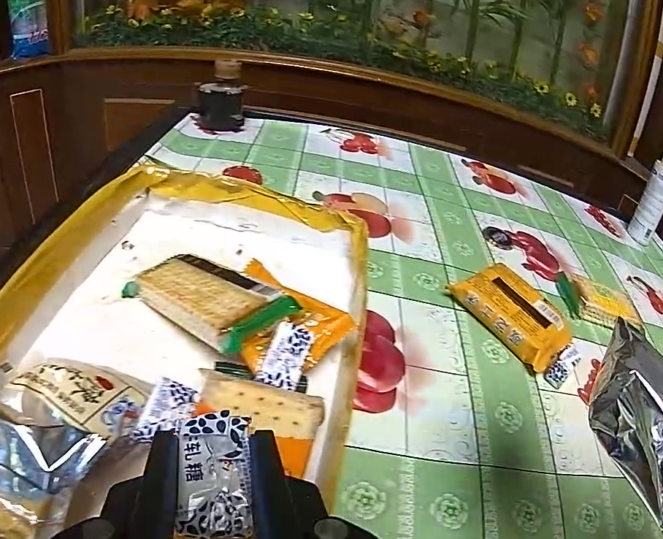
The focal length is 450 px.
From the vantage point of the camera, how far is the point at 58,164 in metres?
1.26

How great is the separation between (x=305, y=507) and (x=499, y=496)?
0.19 meters

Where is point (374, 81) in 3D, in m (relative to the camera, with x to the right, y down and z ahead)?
(0.144, -0.520, 1.181)

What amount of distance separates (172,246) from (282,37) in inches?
42.00

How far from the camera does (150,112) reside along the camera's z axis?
3.964 ft

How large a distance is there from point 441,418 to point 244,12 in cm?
123.0

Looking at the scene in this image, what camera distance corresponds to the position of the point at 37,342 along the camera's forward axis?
22.5cm

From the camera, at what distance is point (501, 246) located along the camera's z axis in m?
0.45

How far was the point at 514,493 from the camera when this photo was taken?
8.76 inches

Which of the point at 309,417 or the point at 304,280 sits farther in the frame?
the point at 304,280

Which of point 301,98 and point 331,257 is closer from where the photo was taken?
point 331,257

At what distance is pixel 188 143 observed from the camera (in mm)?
508

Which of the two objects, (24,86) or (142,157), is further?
(24,86)

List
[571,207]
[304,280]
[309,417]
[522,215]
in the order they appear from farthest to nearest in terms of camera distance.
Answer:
[571,207] > [522,215] > [304,280] > [309,417]

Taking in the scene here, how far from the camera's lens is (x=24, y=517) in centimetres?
11.8

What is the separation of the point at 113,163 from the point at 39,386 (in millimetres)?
339

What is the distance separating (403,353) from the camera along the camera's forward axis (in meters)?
0.29

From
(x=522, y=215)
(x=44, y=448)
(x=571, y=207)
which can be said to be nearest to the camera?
(x=44, y=448)

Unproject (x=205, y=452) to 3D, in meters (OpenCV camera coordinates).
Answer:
(-0.032, 0.048, 0.108)

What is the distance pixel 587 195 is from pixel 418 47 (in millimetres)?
734

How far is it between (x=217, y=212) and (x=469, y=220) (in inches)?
11.01

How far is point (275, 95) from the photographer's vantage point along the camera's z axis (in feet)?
3.97

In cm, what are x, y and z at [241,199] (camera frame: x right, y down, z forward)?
(-6.9, -5.5, 34.7)
